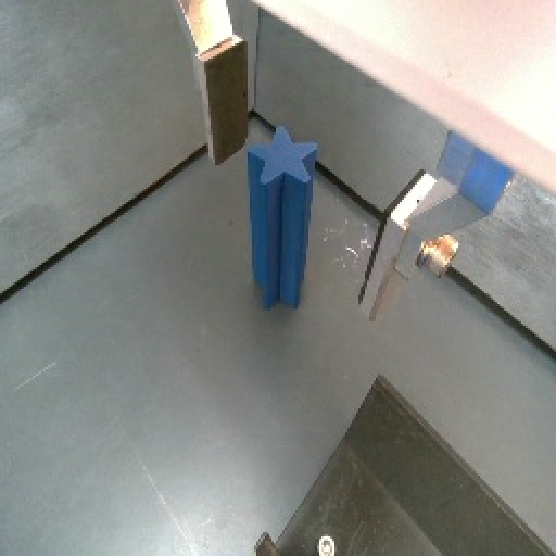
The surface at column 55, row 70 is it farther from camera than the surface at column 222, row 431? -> Yes
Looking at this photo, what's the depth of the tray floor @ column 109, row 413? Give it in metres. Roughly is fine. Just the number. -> 0.24
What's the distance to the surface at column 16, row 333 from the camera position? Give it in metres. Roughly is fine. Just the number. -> 0.27
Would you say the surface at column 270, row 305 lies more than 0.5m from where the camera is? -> No
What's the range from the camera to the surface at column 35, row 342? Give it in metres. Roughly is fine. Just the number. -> 0.26
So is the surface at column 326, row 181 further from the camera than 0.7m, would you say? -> No
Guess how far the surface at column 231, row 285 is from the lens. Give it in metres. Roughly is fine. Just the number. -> 0.29
